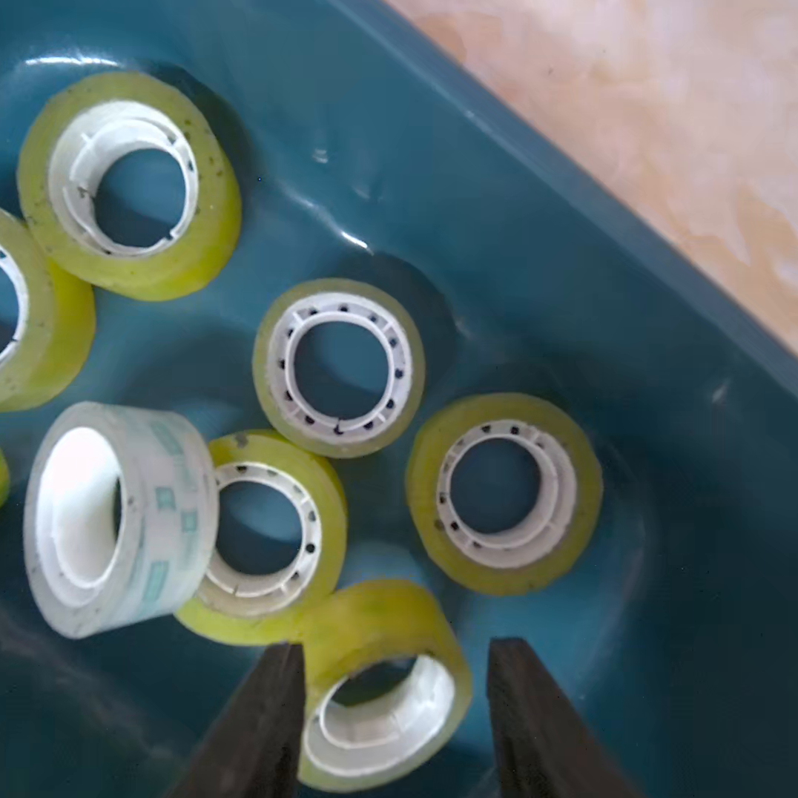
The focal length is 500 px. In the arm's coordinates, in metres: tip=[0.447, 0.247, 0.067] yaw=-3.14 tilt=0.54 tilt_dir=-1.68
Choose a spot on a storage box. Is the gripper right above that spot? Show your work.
Storage box: pixel (675, 331)
Spot straight below the gripper: (383, 649)
Offset right in the picture ≈ 0.053 m
Offset up in the picture ≈ 0.063 m
Picture right, in the arm's axes = (cos(yaw), sin(yaw)) = (cos(-3.14), sin(-3.14)) = (-1.000, -0.002)
Picture up, in the arm's axes = (-sin(yaw), cos(yaw)) = (0.002, -1.000)
Move = offset right * picture right + offset up * picture up = 0.053 * (-1.000, -0.002) + 0.063 * (0.002, -1.000) = (-0.053, -0.063) m
Goal = tip + move = (0.447, 0.247) + (-0.053, -0.063) = (0.394, 0.184) m
Distance to move = sqrt((-0.053)^2 + (-0.063)^2) = 0.082 m
Lined up (within 0.02 m)? 0.082 >= 0.02, so no
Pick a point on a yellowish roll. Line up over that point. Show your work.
Yellowish roll: pixel (386, 614)
Spot straight below the gripper: (383, 649)
Offset right in the picture ≈ 0.000 m
Offset up in the picture ≈ 0.006 m
Picture right, in the arm's axes = (cos(yaw), sin(yaw)) = (cos(-3.14), sin(-3.14)) = (-1.000, -0.002)
Picture up, in the arm's axes = (-sin(yaw), cos(yaw)) = (0.002, -1.000)
Move = offset right * picture right + offset up * picture up = 0.000 * (-1.000, -0.002) + 0.006 * (0.002, -1.000) = (0.000, -0.006) m
Goal = tip + move = (0.447, 0.247) + (0.000, -0.006) = (0.447, 0.241) m
Distance to move = sqrt(0.000^2 + (-0.006)^2) = 0.006 m
Lined up before the move (within 0.02 m)? 0.006 < 0.02, so yes
